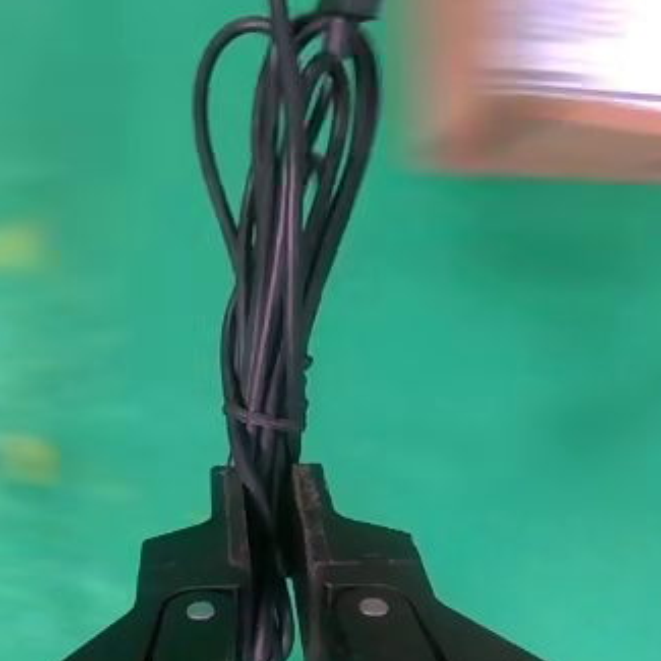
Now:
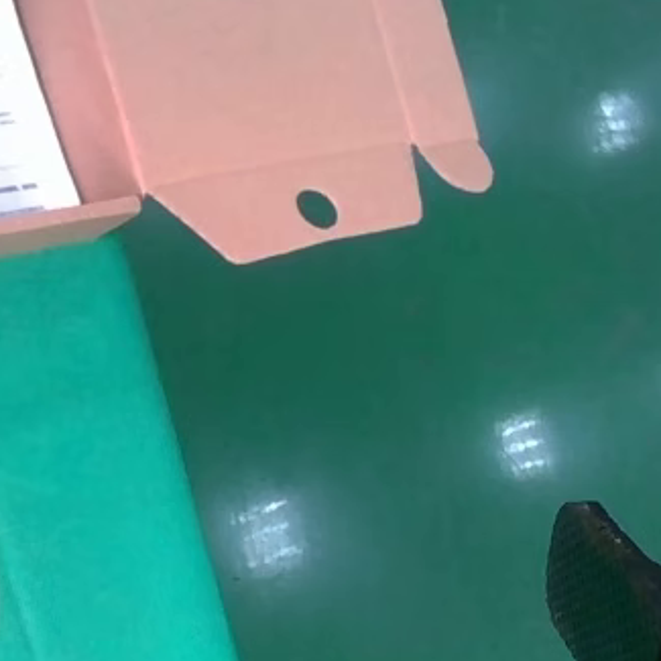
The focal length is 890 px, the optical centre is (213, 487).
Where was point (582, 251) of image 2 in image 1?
out of view
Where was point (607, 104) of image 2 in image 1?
out of view
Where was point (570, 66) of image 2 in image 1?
out of view
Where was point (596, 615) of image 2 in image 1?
on the gripper
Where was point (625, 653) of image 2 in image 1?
on the gripper
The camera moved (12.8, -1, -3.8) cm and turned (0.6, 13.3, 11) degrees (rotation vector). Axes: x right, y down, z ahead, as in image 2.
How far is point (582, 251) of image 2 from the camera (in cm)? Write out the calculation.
Same point in image 1: out of view, so can't triangulate
Depth by eye ≈ 66.4 cm
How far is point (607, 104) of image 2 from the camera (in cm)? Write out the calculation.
Same point in image 1: out of view, so can't triangulate
Depth by eye ≈ 66.8 cm
